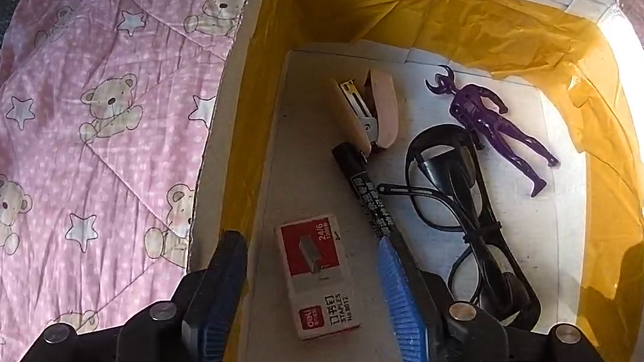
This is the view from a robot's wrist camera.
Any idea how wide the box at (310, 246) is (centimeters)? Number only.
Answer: 3.7
